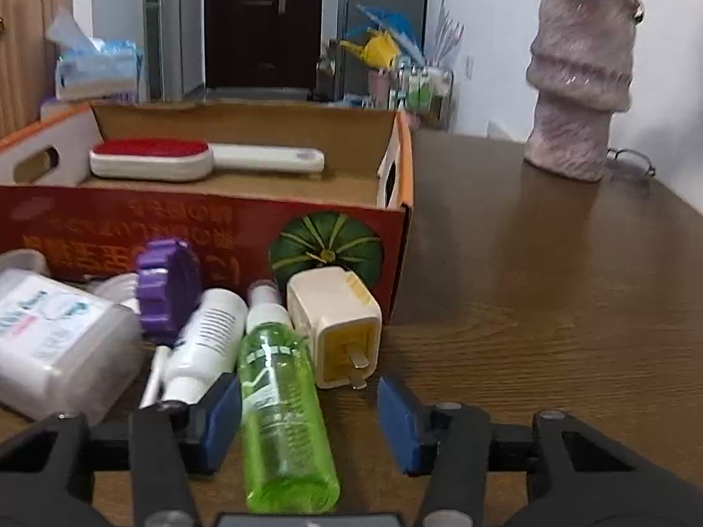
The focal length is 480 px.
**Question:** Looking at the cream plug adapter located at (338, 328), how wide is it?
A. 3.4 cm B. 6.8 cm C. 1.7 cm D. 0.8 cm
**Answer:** A

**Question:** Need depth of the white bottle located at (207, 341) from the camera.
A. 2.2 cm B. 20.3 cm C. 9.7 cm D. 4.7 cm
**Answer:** B

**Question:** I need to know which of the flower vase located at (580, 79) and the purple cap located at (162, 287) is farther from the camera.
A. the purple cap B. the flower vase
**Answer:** B

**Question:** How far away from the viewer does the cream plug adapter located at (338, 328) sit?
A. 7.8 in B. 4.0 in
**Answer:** A

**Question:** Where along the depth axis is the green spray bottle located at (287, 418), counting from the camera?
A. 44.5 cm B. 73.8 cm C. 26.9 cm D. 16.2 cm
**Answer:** D

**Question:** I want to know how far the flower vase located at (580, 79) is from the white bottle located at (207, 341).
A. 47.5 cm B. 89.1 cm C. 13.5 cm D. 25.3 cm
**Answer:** A

